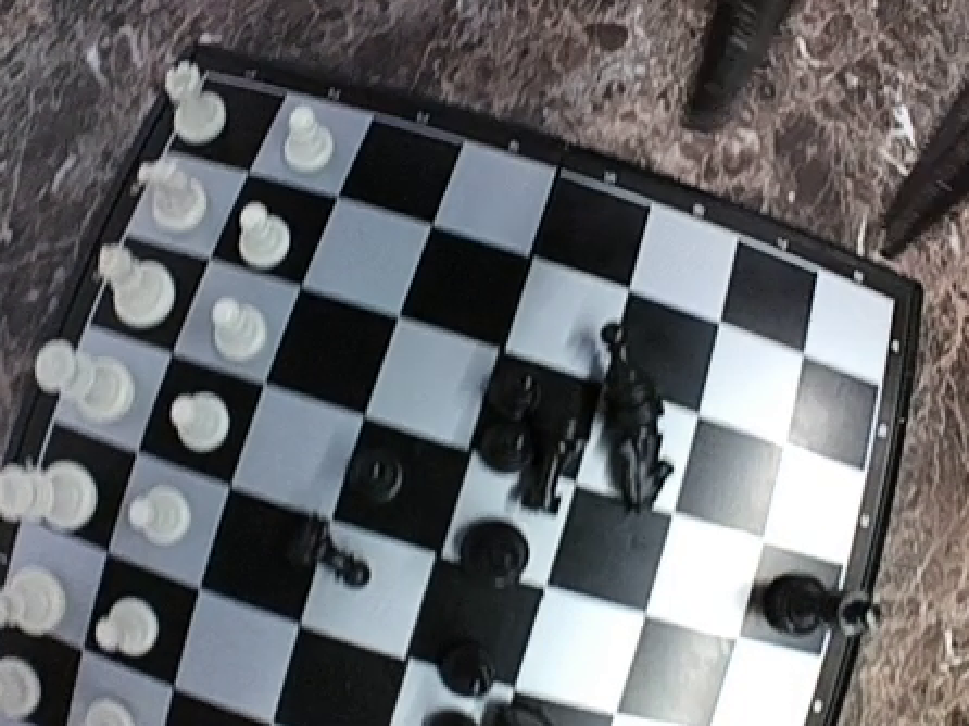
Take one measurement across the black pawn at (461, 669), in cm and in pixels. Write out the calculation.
True size ~ 1.5 cm
Edges: (439, 669), (494, 669)
Size in pixels = 494 - 439 = 55 px
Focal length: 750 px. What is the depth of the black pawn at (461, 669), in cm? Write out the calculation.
Depth = focal length * true size / size in pixels = 750 * 1.5 / 55 = 20.5 cm
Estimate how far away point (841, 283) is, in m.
0.242
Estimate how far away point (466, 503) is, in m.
0.214
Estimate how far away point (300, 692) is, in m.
0.200
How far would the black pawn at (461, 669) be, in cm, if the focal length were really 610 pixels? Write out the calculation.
Depth = focal length * true size / size in pixels = 610 * 1.5 / 55 = 16.6 cm
